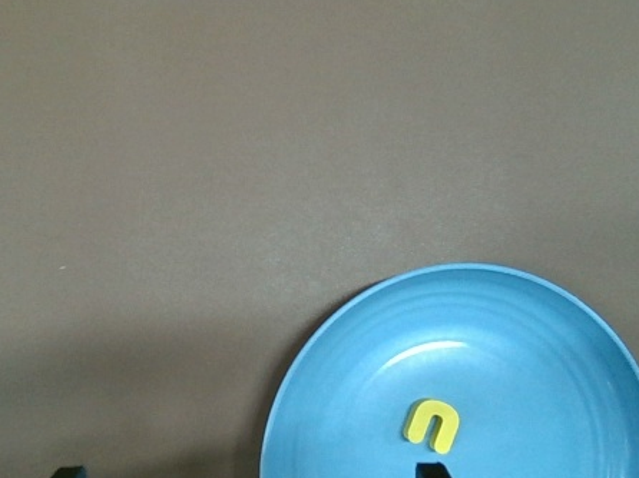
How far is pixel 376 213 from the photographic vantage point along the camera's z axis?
0.29 m

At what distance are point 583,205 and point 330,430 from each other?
0.600ft

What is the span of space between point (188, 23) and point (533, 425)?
0.893 feet

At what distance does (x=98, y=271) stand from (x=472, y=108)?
0.21 m

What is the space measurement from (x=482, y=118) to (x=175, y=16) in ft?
0.56

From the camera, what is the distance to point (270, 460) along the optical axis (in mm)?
249

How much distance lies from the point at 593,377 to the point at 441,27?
199 millimetres

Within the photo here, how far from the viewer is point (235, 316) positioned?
275mm

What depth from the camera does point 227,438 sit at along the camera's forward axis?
0.876 feet

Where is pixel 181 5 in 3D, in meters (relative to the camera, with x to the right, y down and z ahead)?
(-0.072, -0.122, 0.291)

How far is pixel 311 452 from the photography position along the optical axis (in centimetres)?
26.3

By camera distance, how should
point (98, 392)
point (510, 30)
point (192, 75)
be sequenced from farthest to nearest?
point (510, 30)
point (192, 75)
point (98, 392)

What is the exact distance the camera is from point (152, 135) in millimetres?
281

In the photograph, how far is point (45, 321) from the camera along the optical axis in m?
0.26

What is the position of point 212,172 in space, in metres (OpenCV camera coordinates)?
(-0.055, -0.034, 0.283)

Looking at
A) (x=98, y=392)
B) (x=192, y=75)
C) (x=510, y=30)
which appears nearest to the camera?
(x=98, y=392)

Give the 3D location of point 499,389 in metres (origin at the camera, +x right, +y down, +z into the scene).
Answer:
(0.091, 0.077, 0.282)

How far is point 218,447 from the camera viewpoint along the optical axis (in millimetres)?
266

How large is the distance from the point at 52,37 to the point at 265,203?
138 mm

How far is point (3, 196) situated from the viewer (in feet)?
0.87

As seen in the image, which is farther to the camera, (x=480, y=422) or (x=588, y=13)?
(x=588, y=13)

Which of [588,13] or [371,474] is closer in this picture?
[371,474]

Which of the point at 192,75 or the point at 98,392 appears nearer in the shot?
the point at 98,392
